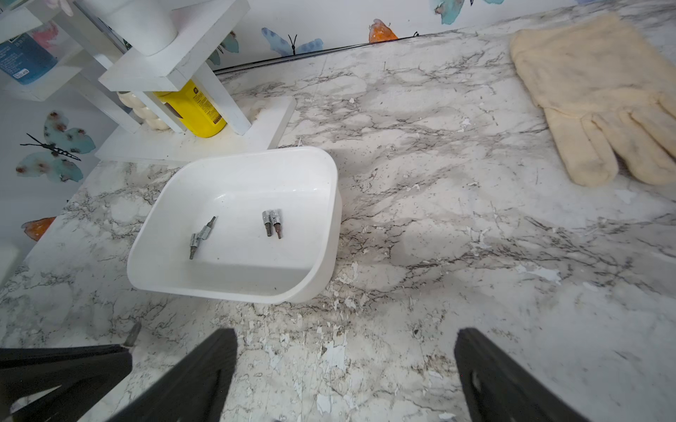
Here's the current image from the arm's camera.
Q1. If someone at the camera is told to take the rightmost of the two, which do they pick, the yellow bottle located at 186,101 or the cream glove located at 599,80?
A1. The cream glove

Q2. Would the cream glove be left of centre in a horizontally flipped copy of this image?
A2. Yes

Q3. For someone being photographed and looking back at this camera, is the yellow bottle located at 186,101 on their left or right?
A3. Right

